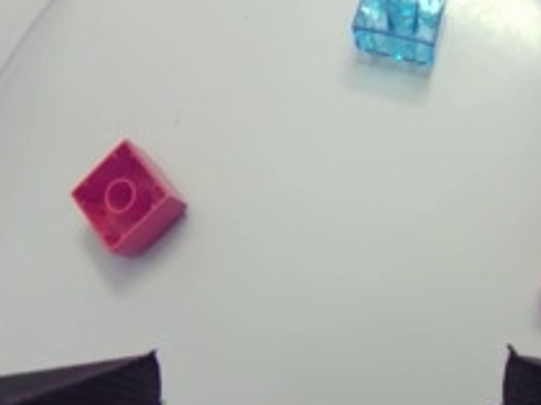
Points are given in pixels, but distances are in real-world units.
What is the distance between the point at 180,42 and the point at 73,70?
55 mm

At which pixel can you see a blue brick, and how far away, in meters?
(403, 11), 0.208 meters

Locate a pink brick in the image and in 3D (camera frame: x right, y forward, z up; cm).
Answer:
(126,196), at (-5.6, 22.2, 0.3)

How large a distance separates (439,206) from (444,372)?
0.062 meters

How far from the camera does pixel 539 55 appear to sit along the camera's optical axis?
0.212m

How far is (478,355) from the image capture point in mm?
195

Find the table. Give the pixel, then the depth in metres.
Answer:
(303,134), 0.227 metres

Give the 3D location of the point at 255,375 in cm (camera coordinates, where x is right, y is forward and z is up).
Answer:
(-0.7, 21.2, -6.5)

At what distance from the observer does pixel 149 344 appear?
0.224 meters

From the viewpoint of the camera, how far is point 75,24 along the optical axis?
26.5cm

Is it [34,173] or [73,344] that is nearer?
[73,344]

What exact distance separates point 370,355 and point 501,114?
10.5 cm

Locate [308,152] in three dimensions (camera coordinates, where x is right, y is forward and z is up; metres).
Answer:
(0.015, 0.225, 0.019)

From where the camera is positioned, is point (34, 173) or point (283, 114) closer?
point (283, 114)

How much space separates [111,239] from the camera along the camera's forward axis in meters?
0.215

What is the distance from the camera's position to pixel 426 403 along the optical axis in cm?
19.6

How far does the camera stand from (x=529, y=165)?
0.204 metres

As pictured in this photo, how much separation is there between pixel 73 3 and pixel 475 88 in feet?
0.642

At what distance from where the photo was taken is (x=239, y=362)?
0.703 ft

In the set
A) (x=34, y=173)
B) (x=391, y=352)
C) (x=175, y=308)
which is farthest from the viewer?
(x=34, y=173)
